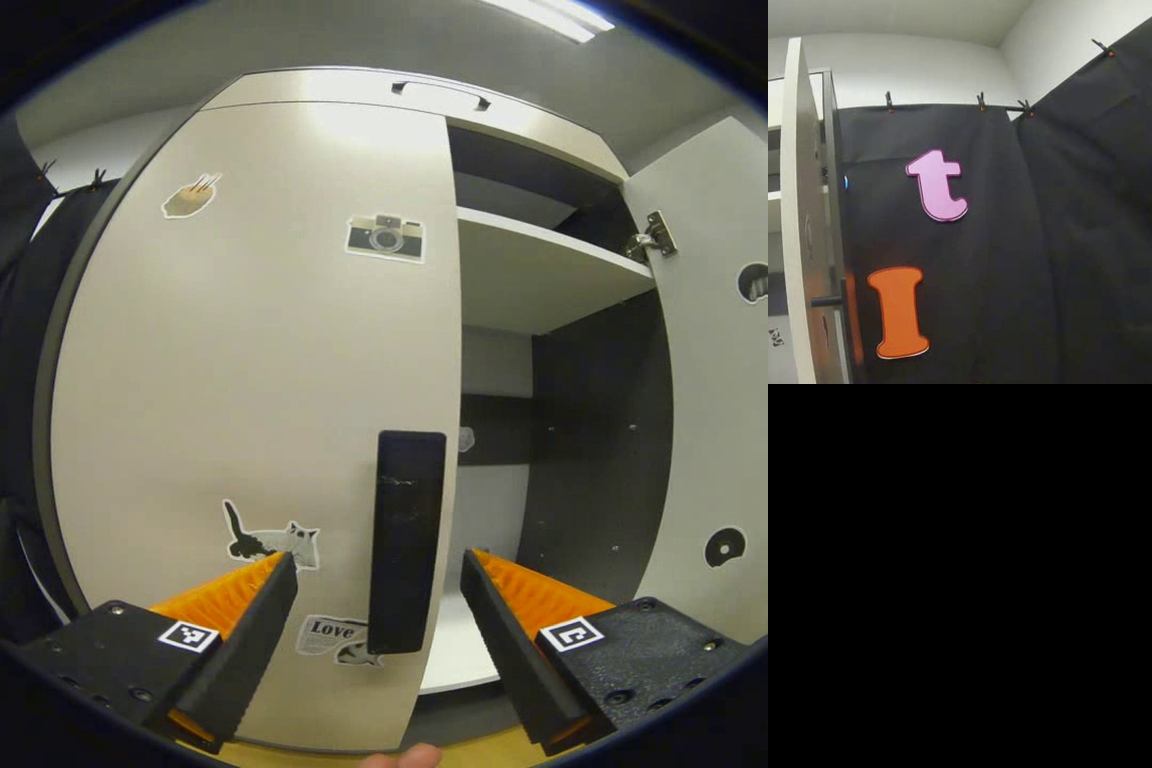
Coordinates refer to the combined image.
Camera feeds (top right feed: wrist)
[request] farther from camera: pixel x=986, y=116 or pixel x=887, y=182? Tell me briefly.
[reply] I think pixel x=986, y=116.
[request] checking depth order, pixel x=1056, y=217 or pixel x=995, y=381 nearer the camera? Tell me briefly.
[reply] Pixel x=995, y=381 is closest.
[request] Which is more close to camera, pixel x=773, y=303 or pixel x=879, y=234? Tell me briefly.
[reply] The closer one is pixel x=773, y=303.
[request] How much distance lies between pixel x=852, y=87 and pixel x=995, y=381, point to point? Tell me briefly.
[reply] Just about 119.3 cm.
